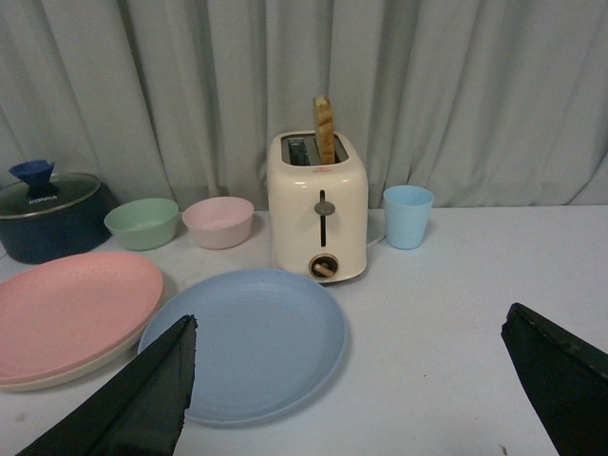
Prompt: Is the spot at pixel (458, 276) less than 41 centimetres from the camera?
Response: No.

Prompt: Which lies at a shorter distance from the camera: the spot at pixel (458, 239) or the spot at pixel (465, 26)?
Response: The spot at pixel (465, 26) is the nearer one.

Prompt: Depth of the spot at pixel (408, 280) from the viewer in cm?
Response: 54.1 centimetres from the camera.

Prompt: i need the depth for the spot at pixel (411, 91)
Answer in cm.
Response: 58.3 centimetres or so.

